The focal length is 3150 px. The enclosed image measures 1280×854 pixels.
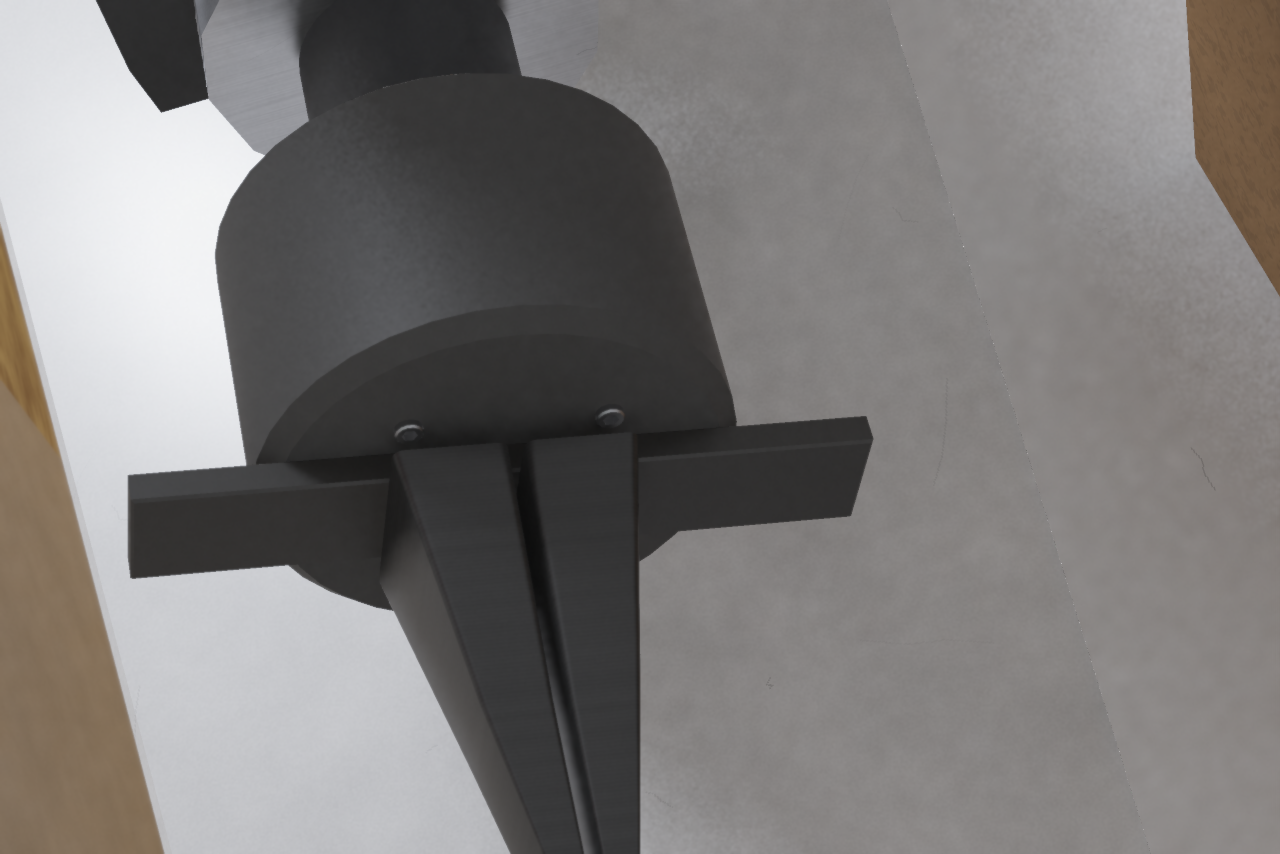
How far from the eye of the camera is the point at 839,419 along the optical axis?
0.540 meters

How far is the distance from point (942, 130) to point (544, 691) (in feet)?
0.870

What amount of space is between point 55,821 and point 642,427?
3.017 ft

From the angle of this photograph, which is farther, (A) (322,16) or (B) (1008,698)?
(B) (1008,698)

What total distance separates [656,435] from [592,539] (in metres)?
0.029

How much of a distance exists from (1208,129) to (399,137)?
8.91 inches

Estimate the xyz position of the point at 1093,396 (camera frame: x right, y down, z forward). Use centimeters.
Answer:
(9.8, -0.7, 68.4)

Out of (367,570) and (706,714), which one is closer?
(367,570)

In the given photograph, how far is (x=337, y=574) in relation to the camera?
1.795 feet

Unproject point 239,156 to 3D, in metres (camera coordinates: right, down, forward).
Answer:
(-0.096, -0.065, 0.758)

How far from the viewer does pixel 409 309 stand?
507 mm

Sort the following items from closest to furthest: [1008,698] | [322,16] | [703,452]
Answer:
1. [703,452]
2. [322,16]
3. [1008,698]

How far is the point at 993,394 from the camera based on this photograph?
0.690m

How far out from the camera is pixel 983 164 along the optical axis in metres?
0.717

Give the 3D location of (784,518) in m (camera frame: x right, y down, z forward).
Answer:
(0.025, 0.016, 0.551)

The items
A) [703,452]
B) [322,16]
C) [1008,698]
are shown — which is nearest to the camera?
[703,452]

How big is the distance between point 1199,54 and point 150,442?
252mm

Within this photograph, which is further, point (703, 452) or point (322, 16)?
point (322, 16)

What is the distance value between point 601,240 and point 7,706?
922 millimetres

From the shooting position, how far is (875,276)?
70.9cm

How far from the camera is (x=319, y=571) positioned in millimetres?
545

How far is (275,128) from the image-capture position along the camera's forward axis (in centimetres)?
61.1

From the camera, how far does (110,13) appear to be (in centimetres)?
60.9
